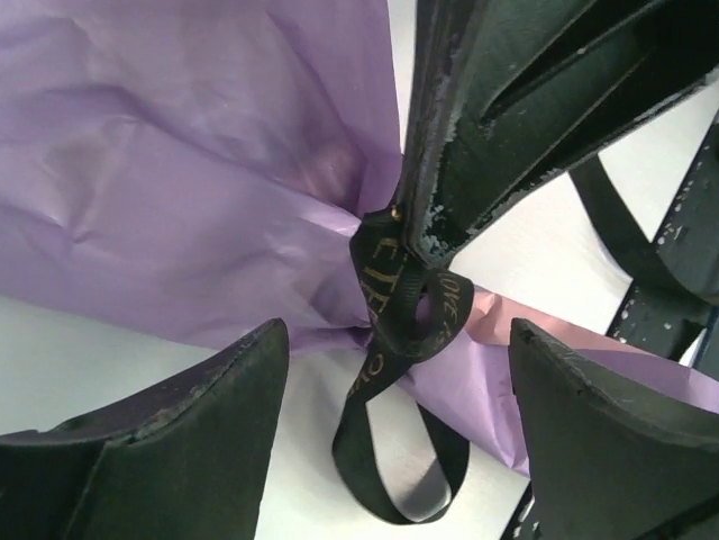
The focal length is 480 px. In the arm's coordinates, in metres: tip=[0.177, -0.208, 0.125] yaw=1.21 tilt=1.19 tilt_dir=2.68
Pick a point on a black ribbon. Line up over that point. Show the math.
Black ribbon: pixel (401, 284)
Going straight down, the gripper lands at: (397, 329)
Error right in the image ~ -0.007 m
Error up in the image ~ 0.006 m
Image right, in the arm's axes = (cos(yaw), sin(yaw)) = (cos(1.21), sin(1.21)) = (0.353, 0.936)
Image up, in the arm's axes = (-sin(yaw), cos(yaw)) = (-0.936, 0.353)
Move = error right * image right + error up * image up = -0.007 * (0.353, 0.936) + 0.006 * (-0.936, 0.353) = (-0.008, -0.004) m
Goal = tip + move = (0.177, -0.208) + (-0.008, -0.004) = (0.169, -0.212) m
Distance to move = sqrt((-0.008)**2 + (-0.004)**2) = 0.009 m
Lined up before the move (within 0.02 m)? 0.009 < 0.02, so yes
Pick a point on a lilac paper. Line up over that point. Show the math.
Lilac paper: pixel (163, 134)
Going straight down, the gripper lands at: (397, 329)
Error right in the image ~ -0.086 m
Error up in the image ~ 0.084 m
Image right, in the arm's axes = (cos(yaw), sin(yaw)) = (cos(1.21), sin(1.21)) = (0.353, 0.936)
Image up, in the arm's axes = (-sin(yaw), cos(yaw)) = (-0.936, 0.353)
Move = error right * image right + error up * image up = -0.086 * (0.353, 0.936) + 0.084 * (-0.936, 0.353) = (-0.109, -0.051) m
Goal = tip + move = (0.177, -0.208) + (-0.109, -0.051) = (0.068, -0.259) m
Distance to move = sqrt((-0.109)**2 + (-0.051)**2) = 0.120 m
Lined up before the move (within 0.02 m)? 0.120 >= 0.02, so no
